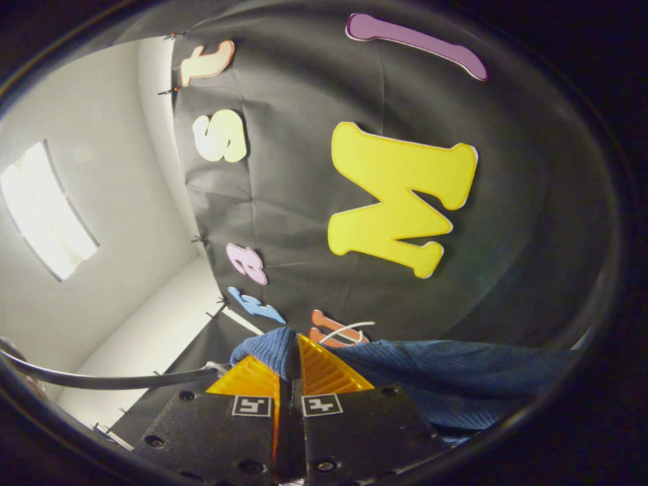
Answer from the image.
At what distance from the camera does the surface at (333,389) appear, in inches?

about 3.1 in

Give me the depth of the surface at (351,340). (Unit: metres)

about 0.732 m

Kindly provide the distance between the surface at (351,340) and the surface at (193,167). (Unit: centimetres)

about 99.1 cm

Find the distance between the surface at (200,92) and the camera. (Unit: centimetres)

about 47.7 cm

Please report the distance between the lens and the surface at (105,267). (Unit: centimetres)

about 114.6 cm

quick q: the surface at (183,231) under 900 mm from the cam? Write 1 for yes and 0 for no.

0

